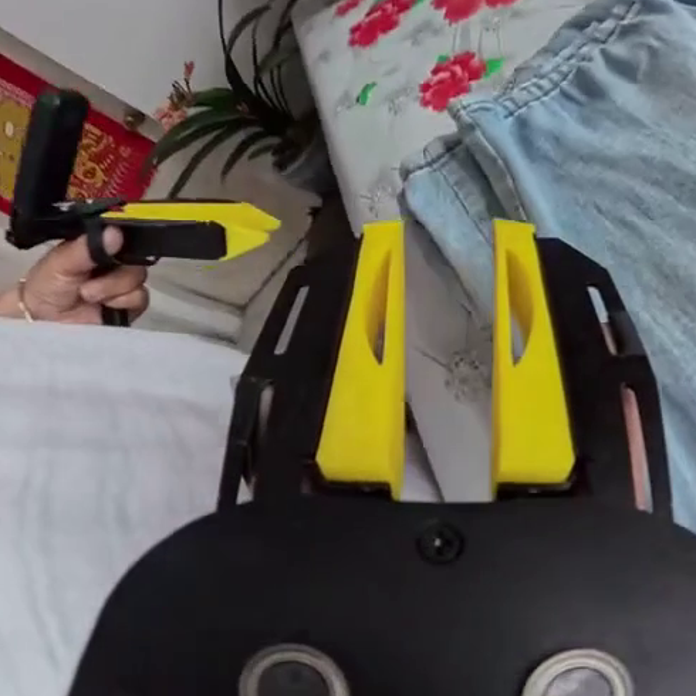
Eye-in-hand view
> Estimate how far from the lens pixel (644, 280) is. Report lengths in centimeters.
16.2 cm.
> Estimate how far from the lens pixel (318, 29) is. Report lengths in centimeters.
57.9 cm.
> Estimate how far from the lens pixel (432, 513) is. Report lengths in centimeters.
5.6 cm.
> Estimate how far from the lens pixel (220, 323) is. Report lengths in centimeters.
224.3 cm.
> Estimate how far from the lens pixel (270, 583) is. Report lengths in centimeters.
5.3 cm.
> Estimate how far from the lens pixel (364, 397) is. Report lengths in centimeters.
7.8 cm.
